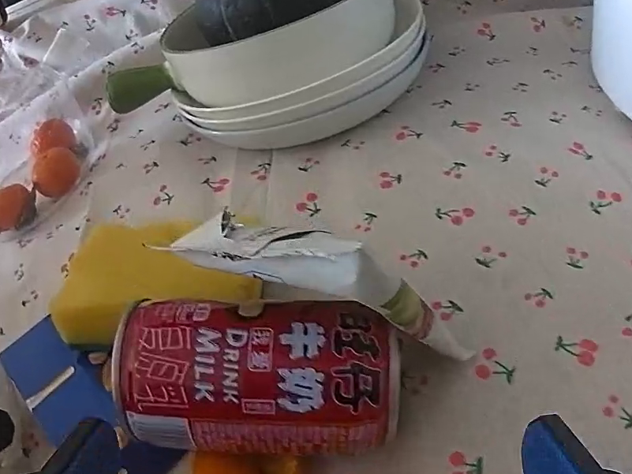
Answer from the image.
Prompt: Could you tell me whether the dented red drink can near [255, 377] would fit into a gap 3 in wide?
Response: Yes.

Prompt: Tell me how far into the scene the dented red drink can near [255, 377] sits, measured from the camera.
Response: Around 13.5 cm.

